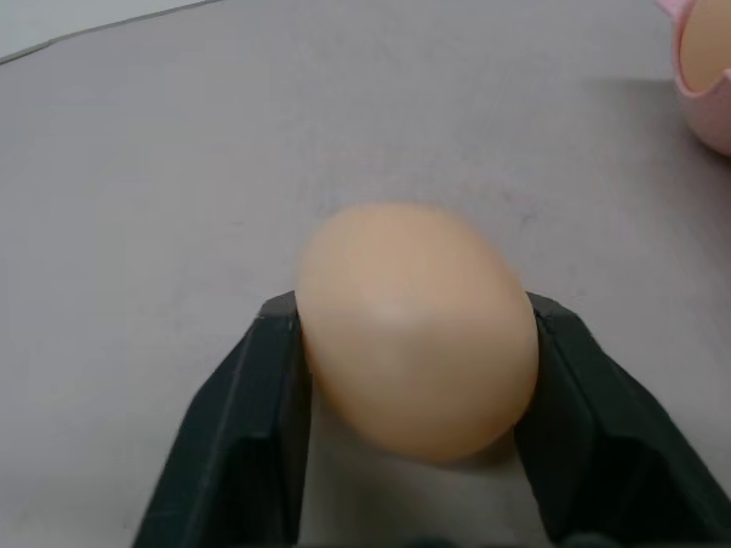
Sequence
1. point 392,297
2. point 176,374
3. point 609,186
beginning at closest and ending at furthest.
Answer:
point 392,297 < point 176,374 < point 609,186

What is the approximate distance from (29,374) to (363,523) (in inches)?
3.12

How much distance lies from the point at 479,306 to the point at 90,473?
7.8 cm

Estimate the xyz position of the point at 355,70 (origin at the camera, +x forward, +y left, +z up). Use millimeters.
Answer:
(164, 3, 70)

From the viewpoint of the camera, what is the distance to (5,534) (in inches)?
3.22

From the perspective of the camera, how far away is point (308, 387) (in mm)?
86

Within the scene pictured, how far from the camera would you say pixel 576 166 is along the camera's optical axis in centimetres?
13.0

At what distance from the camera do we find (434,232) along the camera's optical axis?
3.19 inches

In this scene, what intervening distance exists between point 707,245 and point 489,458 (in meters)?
0.076

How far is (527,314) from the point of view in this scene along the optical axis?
76 millimetres

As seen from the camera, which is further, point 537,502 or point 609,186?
point 609,186

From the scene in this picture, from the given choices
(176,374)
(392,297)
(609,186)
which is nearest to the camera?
(392,297)

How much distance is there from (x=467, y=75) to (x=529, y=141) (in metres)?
0.037

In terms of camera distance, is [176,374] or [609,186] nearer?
[176,374]

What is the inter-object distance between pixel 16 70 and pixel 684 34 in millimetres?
222

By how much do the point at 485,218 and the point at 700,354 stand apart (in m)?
0.054

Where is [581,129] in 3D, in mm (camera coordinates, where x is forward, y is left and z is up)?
(139, -63, 42)

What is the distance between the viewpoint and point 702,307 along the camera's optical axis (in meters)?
0.102

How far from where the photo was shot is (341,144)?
5.60 inches

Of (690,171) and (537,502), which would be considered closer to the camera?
(537,502)

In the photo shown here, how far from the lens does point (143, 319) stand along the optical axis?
109 mm

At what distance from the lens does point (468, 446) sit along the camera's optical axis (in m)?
0.074

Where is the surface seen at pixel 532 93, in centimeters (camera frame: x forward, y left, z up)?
(15.0, -5.3, 5.7)
